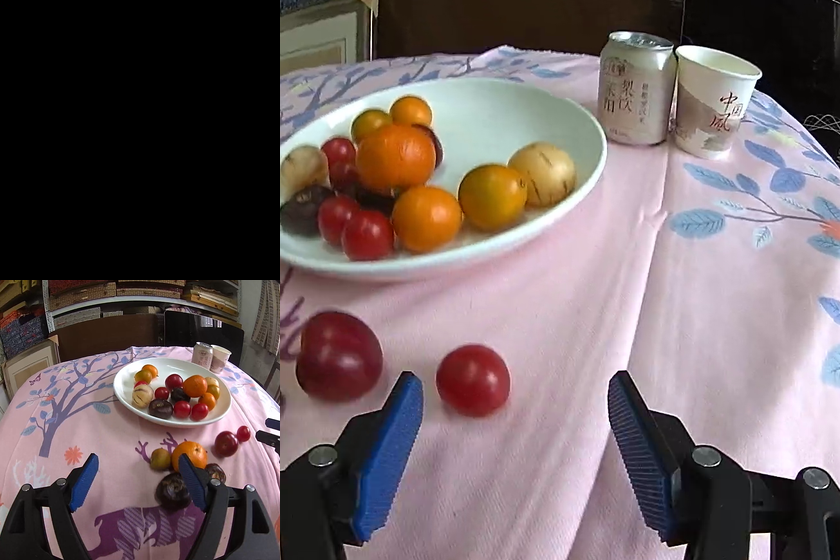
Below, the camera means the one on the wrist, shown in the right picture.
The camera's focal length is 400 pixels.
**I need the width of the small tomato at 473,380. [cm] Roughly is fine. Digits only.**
3

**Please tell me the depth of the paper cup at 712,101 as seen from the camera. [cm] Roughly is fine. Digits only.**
26

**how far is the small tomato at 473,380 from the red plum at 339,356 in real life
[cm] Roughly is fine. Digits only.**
5

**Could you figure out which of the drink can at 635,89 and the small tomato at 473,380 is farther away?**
drink can

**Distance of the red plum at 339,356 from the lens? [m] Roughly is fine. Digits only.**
0.15

